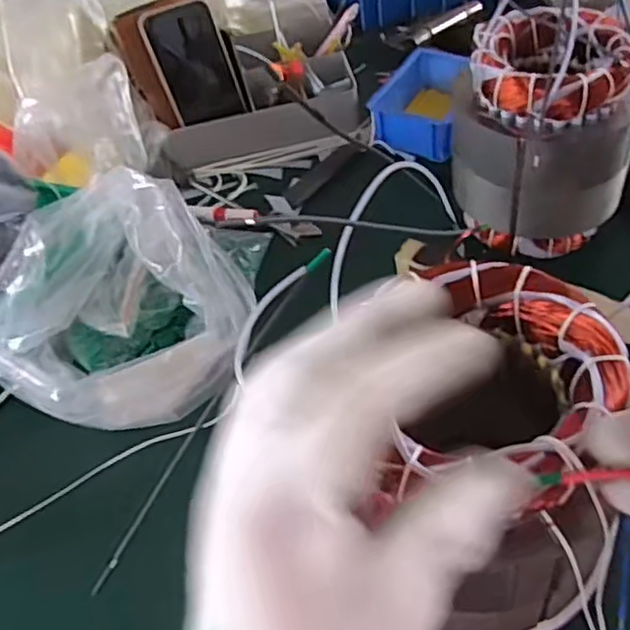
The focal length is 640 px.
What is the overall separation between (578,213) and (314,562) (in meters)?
0.458

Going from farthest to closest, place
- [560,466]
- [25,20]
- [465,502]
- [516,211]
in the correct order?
[25,20] → [516,211] → [560,466] → [465,502]

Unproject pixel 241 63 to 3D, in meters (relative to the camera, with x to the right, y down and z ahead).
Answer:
(-0.080, -0.286, 0.739)

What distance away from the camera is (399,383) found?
19.4 centimetres

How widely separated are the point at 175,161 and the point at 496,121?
0.387m

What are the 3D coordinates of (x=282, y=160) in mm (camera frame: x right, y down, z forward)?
(-35, -180, 752)

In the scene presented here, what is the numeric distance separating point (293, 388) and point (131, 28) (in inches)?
22.98

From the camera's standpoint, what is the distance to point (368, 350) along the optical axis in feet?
0.659

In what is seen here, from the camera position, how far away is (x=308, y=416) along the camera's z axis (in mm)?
196

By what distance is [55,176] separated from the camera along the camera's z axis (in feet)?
2.149

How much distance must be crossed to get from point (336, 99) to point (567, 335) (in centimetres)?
52.0

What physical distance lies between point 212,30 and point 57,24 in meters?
0.158

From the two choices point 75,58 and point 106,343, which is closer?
point 106,343

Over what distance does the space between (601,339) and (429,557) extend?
141 mm

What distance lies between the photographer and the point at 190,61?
2.292ft

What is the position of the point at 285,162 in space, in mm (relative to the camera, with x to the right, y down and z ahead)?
(-31, -177, 747)

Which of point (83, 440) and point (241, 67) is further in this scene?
point (241, 67)

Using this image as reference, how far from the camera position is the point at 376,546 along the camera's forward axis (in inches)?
7.45

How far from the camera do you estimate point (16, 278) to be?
1.711 ft

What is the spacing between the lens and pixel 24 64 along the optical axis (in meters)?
0.700

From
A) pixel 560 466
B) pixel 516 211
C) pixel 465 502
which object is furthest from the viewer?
pixel 516 211

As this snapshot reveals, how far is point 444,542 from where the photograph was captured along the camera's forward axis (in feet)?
0.625

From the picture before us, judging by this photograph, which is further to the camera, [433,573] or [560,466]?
[560,466]
